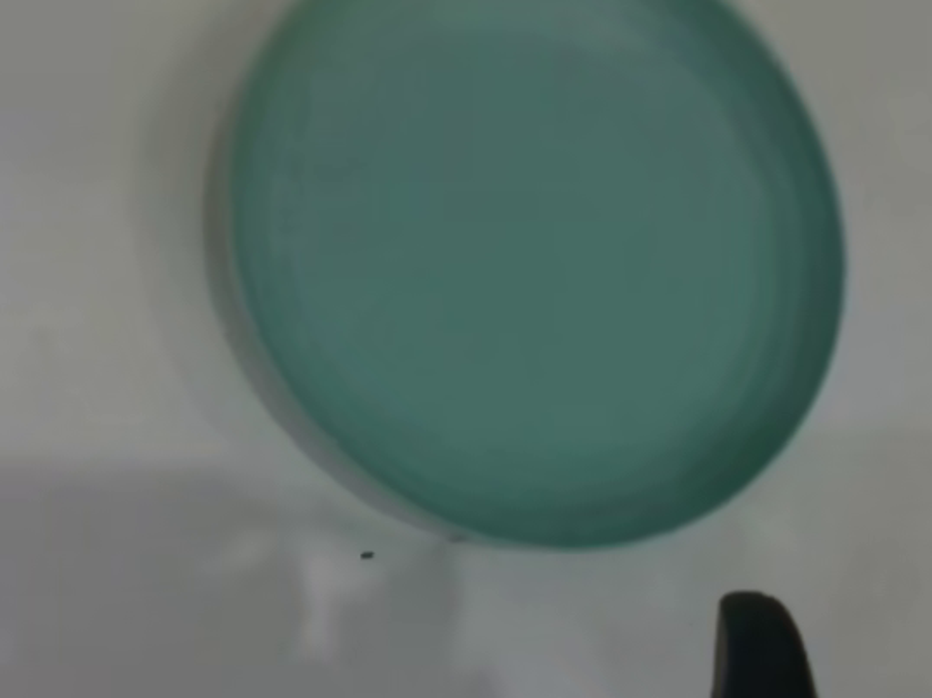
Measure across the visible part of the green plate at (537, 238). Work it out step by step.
Real size ≈ 20.7 cm
Opposite edges: (238, 273), (842, 273)
Size in pixels = 842 − 238 = 604 px
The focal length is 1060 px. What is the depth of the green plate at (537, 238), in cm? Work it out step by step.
Distance = focal length × real size / size in pixels = 1060 × 20.7 / 604 = 36.3 cm
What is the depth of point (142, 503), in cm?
29.3
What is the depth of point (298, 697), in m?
0.302
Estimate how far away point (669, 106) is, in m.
0.372
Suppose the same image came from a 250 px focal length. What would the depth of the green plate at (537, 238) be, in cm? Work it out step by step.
Distance = focal length × real size / size in pixels = 250 × 20.7 / 604 = 8.6 cm
